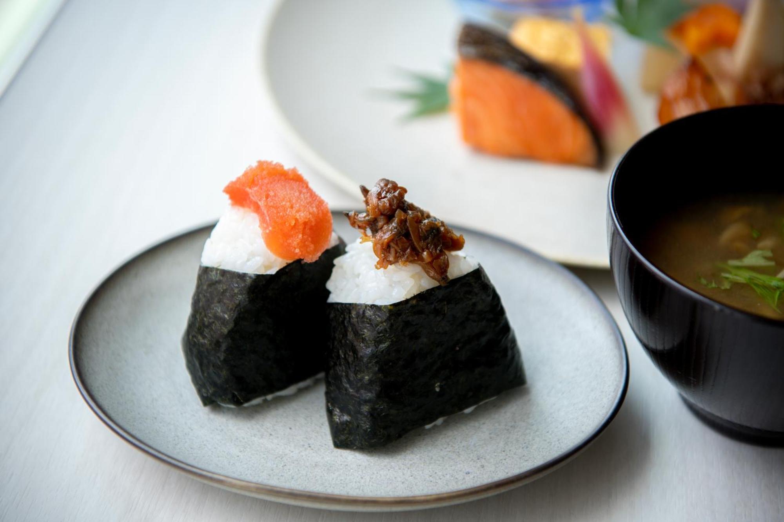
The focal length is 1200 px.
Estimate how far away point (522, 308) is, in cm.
50.4
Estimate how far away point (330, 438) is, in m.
0.45
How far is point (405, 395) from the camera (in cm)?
44.5
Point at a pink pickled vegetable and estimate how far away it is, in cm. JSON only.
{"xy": [604, 96], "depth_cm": 66.9}
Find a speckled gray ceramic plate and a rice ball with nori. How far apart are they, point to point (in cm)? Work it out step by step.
Speckled gray ceramic plate: at (298, 424), depth: about 45.6 cm
Rice ball with nori: at (410, 325), depth: about 43.8 cm
Difference in the image plane: about 5.7 cm
Depth difference = 45.6 - 43.8 = 1.8 cm
Distance = sqrt(difference in the image plane^2 + depth difference^2) = sqrt(5.7^2 + 1.8^2) = 6.0 cm
